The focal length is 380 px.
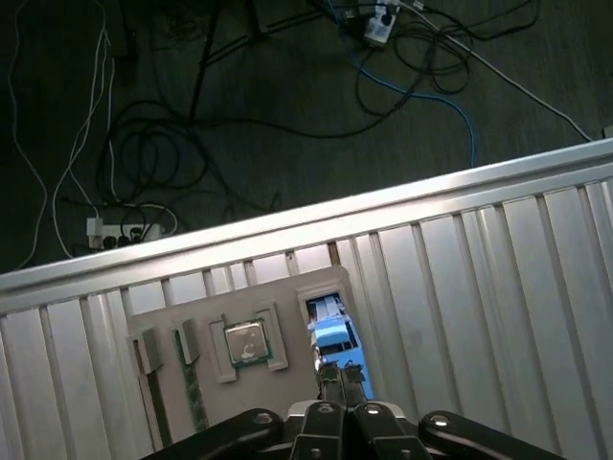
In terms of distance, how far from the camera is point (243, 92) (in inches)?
47.23

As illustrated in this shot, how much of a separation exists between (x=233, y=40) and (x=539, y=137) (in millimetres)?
1017

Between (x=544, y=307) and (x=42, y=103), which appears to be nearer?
(x=544, y=307)

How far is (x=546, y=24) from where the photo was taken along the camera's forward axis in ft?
3.90

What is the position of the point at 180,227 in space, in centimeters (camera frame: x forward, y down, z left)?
(119.2, -2.2, 39.6)

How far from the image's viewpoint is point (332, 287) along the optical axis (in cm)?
31.3

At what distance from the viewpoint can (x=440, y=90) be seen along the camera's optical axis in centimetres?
119.1

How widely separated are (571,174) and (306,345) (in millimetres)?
292

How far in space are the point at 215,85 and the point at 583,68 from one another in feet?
3.84

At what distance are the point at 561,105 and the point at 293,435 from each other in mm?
1426

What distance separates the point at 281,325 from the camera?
341mm

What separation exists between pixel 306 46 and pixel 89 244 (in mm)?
931

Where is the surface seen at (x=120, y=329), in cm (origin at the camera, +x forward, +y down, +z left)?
(35.0, 8.8, 17.3)

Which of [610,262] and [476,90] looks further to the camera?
[476,90]

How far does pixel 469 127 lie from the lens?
46.70 inches

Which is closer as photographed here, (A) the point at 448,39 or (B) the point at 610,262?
(B) the point at 610,262

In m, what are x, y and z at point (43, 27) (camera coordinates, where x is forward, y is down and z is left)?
(1.231, -0.680, 0.862)

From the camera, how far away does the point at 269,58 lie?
1200mm

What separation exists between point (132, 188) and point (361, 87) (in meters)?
0.80

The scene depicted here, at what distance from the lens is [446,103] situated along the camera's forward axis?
46.83 inches

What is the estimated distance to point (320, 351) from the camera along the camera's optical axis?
0.19 m
